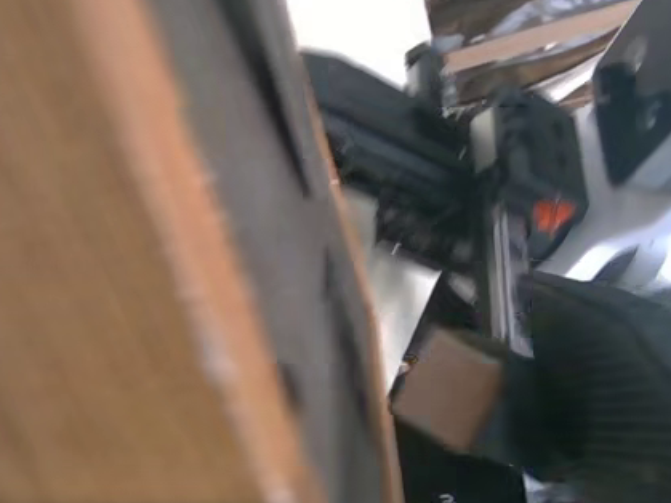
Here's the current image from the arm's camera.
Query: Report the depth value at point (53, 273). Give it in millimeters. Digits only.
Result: 45
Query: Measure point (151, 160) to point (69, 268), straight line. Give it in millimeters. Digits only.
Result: 10
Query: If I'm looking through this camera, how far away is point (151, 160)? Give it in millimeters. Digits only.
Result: 42
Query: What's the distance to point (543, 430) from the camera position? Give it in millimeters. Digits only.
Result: 96
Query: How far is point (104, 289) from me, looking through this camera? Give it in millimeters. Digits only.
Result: 45
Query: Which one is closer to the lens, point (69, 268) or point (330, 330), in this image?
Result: point (69, 268)
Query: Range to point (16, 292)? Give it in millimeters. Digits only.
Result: 45
